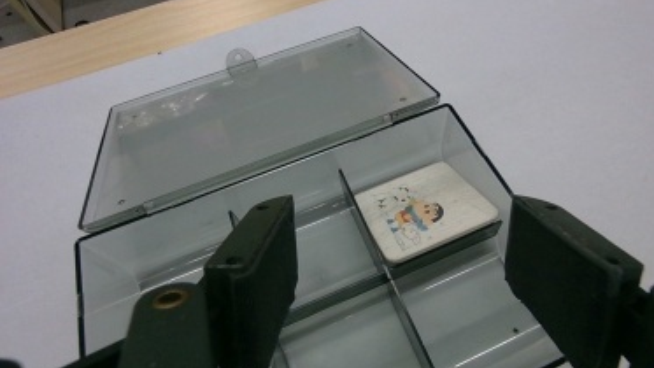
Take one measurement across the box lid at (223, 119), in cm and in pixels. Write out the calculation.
True span ≈ 18.3 cm
Endpoints: (95, 167), (394, 57)
Span in the image = √((394 - 95)² + (167 - 57)²) = 319 px
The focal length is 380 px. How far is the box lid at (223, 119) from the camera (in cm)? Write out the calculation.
Depth = focal length × true span / span in the image = 380 × 18.3 / 319 = 21.8 cm
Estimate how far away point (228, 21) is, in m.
0.330
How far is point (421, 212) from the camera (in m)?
0.187
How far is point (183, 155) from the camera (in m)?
0.218
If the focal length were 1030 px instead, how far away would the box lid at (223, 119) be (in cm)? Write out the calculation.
Depth = focal length × true span / span in the image = 1030 × 18.3 / 319 = 59.1 cm
